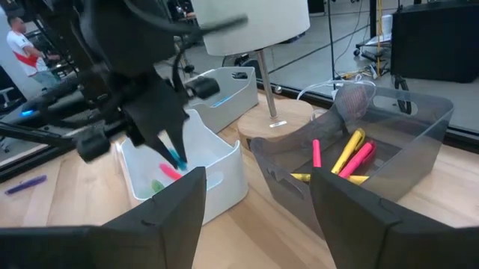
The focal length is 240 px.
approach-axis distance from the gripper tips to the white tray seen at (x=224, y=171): 0.159 m
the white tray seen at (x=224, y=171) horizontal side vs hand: left
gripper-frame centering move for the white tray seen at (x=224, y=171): left 0.027 m and down 0.086 m
